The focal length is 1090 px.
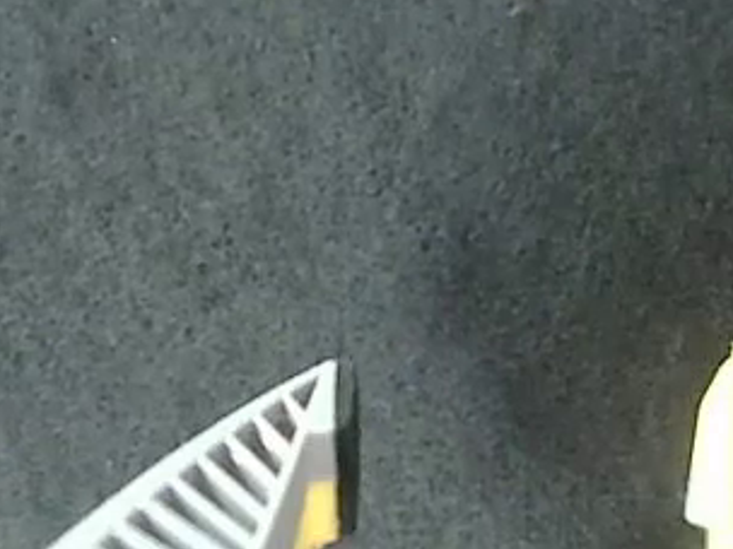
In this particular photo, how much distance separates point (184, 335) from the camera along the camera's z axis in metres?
0.153

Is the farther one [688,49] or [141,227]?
[141,227]

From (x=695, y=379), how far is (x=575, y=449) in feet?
0.057

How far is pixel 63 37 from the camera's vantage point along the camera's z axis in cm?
15.2

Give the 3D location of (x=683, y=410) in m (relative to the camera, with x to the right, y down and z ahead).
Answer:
(0.039, 0.017, 0.133)

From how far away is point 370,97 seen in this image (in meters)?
0.140

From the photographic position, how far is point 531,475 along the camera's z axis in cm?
14.0

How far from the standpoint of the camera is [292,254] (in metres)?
0.146

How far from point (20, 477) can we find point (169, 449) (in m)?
0.025

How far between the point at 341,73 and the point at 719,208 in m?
0.050

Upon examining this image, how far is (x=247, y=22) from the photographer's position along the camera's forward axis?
0.144 metres

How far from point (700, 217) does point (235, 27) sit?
0.065 meters

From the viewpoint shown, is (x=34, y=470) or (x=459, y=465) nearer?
(x=459, y=465)

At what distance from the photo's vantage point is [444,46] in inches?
5.36

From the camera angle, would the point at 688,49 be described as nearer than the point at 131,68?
Yes

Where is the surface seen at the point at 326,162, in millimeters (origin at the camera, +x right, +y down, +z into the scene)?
(-5, -15, 143)

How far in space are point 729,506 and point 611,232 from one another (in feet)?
0.140

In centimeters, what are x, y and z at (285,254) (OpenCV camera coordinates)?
(-1.1, -0.3, 14.6)

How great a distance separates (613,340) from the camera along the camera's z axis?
135mm

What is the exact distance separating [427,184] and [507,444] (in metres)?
0.035

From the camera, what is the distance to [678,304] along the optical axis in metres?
0.131
